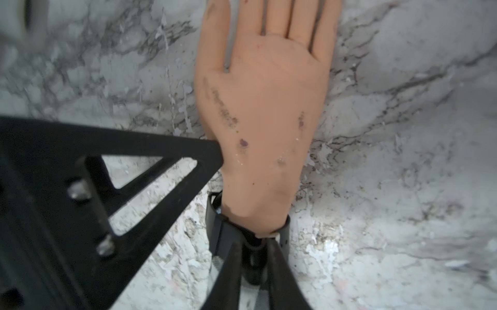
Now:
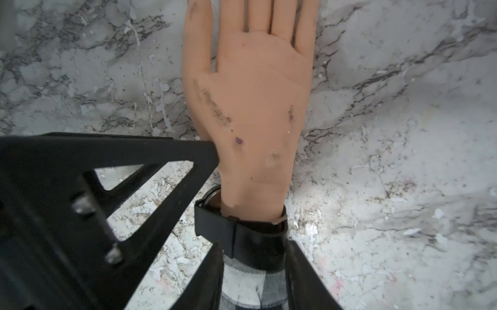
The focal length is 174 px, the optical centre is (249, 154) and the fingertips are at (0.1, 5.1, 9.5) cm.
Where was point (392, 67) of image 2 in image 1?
[434, 70]
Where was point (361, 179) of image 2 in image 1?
[392, 196]
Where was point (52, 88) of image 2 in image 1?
[91, 89]
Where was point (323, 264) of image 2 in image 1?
[343, 287]
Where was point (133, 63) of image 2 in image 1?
[161, 66]
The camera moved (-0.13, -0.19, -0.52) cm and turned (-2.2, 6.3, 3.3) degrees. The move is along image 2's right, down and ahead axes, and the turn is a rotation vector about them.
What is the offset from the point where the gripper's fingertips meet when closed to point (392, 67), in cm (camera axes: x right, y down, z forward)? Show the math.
In image 1: (434, 70)
Lens distortion: small
Without the rotation = (434, 70) rotated by (2.2, -6.3, -3.3) degrees = (396, 61)
Disparity in y = 61 − 67 = -6 px, too small to triangulate
Depth ≈ 12.4 cm
Right of the camera ≈ 10.2 cm
Down from the camera ≈ -5.7 cm
From the fingertips = (right, down, depth) − fingertips = (10.2, -5.7, 12.4) − (0.1, 5.1, 9.5) = (10.1, -10.8, 2.9) cm
Would closing now pinch that exact spot? no
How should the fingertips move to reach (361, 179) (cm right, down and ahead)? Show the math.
In image 1: (392, 196)
Lens distortion: small
Without the rotation = (392, 196) rotated by (2.2, -6.3, -3.3) degrees = (363, 179)
Disparity in x = 363 − 361 = 2 px, too small to triangulate
Depth ≈ 13.7 cm
Right of the camera = (x − centre x) × depth / focal length = (361 − 249) × 13.7 / 174 = 8.8 cm
Down from the camera = (y − centre y) × depth / focal length = (179 − 154) × 13.7 / 174 = 2.0 cm
From the fingertips = (right, down, depth) − fingertips = (8.8, 2.0, 13.7) − (0.1, 5.1, 9.5) = (8.7, -3.1, 4.2) cm
Would closing now pinch that exact spot? no
